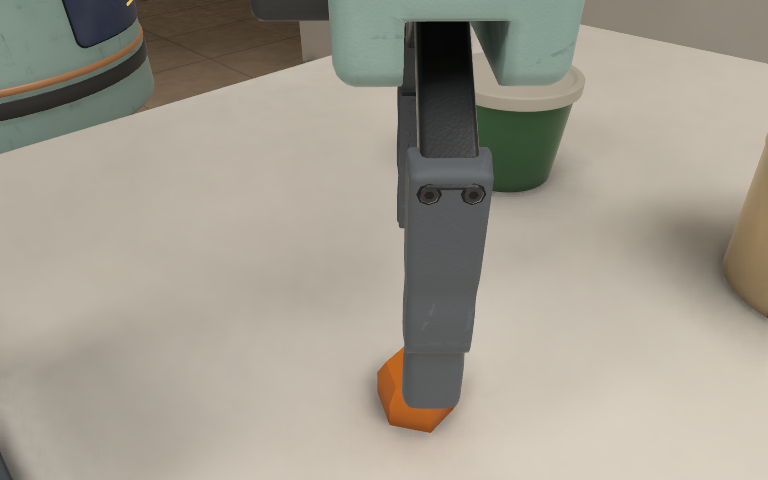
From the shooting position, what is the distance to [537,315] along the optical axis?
0.284 meters

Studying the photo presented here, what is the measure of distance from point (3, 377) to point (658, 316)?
329 millimetres

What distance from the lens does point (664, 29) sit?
4.631 ft

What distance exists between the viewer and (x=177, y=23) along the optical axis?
3526 millimetres

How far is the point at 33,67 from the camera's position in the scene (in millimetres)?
482

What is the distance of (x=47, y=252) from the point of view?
32.9 centimetres

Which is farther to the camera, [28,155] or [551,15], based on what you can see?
[28,155]

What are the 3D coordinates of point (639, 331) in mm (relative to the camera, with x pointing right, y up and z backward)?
(132, -47, -275)

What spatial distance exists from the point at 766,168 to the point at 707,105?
28.7cm

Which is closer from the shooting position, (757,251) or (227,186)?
(757,251)

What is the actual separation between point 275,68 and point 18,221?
8.662ft

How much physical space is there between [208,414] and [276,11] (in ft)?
0.590

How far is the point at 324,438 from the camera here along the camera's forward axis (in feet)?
0.741

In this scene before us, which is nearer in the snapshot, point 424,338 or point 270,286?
point 424,338

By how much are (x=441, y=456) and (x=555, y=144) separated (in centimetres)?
23.7

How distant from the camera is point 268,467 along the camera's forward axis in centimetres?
21.5

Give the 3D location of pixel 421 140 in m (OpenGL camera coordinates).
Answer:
(0.008, 0.021, -0.111)

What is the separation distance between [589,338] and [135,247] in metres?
0.271

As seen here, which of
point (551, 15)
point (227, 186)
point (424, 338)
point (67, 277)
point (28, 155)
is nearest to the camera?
point (551, 15)

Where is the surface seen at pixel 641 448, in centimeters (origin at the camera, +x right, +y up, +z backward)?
(10.7, -8.7, -22.2)

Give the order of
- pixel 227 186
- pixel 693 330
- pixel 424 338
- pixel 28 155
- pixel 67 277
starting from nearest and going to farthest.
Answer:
1. pixel 424 338
2. pixel 693 330
3. pixel 67 277
4. pixel 227 186
5. pixel 28 155

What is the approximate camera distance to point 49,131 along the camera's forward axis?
514mm

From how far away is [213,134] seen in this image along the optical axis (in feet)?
1.515
